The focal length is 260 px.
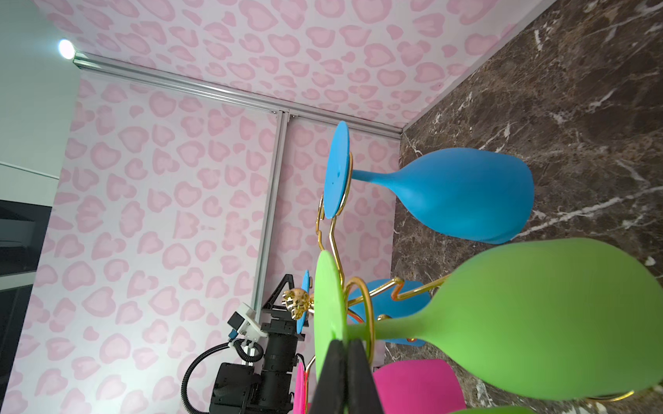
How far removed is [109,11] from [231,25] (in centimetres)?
27.1

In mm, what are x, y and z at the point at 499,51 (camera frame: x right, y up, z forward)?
(309, 267, 463)

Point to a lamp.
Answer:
(65, 48)

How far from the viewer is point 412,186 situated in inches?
8.73

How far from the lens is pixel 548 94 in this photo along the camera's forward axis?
36.0cm

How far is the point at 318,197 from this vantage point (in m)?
0.857

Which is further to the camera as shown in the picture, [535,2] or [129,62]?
[129,62]

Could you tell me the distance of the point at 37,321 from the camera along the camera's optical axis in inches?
27.36

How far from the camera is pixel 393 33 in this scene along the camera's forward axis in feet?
1.714

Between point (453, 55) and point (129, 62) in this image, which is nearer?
point (453, 55)

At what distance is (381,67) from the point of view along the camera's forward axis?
2.035 feet

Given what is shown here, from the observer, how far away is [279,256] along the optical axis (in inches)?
32.16

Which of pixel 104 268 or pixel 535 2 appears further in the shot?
pixel 104 268

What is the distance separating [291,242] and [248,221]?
0.468 feet

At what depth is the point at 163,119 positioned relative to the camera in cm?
79.3

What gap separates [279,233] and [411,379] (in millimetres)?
606

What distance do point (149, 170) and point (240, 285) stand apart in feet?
1.327

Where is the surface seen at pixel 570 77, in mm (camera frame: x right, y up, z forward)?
(318, 161, 331)
